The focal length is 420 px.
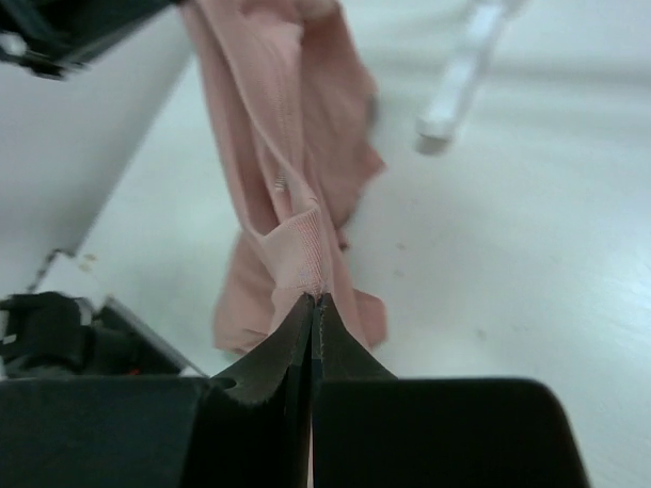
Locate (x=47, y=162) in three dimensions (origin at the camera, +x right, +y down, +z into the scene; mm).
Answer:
(-451, -133, 686)

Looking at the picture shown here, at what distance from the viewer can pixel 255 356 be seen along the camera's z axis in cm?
9.2

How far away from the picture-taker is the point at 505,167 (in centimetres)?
37.5

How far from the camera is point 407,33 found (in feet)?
1.647

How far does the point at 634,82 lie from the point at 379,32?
294 mm

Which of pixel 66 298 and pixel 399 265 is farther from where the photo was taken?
pixel 66 298

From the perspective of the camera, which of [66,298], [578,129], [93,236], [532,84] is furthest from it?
[93,236]

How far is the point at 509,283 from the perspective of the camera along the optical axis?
1.101ft

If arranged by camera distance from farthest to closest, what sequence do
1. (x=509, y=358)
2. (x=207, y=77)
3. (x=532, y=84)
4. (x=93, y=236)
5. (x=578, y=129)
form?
(x=93, y=236), (x=532, y=84), (x=578, y=129), (x=509, y=358), (x=207, y=77)

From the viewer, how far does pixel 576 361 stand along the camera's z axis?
0.959 ft

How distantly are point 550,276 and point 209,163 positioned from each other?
463mm

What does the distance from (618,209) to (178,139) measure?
1.951ft

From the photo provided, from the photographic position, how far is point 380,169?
0.444 meters

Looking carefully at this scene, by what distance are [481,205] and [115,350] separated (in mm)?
429

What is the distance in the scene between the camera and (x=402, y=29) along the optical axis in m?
0.508

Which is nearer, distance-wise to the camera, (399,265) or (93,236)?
(399,265)

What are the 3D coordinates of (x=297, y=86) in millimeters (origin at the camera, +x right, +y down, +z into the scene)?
(-15, -85, 228)

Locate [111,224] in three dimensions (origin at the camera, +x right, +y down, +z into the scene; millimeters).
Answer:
(-345, -32, 680)

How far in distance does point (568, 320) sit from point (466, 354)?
78 mm

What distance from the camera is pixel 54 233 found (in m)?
0.737

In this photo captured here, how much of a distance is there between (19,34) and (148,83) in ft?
1.994

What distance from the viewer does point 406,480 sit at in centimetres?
2.9

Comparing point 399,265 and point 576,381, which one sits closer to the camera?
point 576,381
